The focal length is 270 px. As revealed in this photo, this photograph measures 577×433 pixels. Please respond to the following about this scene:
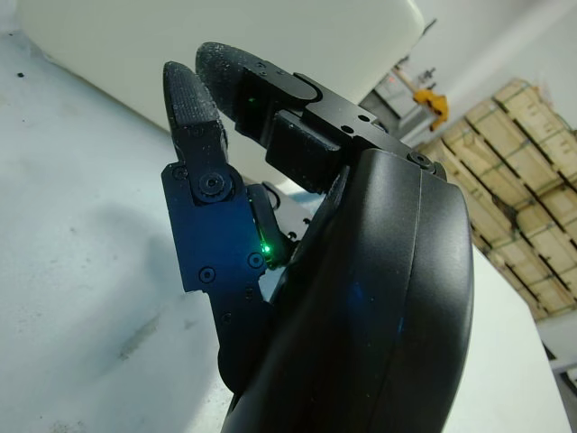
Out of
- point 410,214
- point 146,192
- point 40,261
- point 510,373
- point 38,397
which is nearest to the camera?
point 410,214

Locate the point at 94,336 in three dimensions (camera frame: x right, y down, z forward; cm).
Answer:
(-7.4, 5.0, 10.8)

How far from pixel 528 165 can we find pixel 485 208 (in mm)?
610

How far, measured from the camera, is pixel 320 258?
2.40 inches

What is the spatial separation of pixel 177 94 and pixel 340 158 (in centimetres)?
5.5

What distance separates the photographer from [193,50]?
6.53 inches

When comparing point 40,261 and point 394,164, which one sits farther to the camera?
point 40,261

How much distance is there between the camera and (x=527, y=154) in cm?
277.1

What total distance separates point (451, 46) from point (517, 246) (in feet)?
8.144

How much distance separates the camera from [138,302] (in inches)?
4.92

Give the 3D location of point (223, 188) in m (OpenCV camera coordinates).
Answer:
(-0.015, -0.006, 0.074)

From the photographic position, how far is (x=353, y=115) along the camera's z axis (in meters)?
0.098

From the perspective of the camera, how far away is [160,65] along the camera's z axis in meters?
0.172

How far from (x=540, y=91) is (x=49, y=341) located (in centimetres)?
409.3

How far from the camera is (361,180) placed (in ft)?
0.227

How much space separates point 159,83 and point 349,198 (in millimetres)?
169

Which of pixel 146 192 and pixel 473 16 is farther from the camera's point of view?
pixel 473 16

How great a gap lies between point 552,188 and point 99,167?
3.923 metres

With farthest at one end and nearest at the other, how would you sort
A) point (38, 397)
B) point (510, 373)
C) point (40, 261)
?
point (510, 373), point (40, 261), point (38, 397)

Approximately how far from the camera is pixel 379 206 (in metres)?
0.065

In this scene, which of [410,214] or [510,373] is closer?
[410,214]

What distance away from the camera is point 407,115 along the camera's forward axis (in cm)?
359.4

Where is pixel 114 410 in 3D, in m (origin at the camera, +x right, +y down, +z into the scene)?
(-0.061, 0.074, 0.099)
